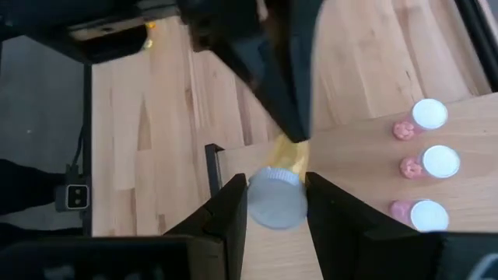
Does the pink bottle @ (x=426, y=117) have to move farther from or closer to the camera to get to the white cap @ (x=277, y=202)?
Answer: closer
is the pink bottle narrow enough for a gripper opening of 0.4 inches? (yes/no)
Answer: no
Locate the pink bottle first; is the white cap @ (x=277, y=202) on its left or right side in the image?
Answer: left
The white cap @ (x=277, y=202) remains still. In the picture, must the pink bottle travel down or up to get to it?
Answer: down
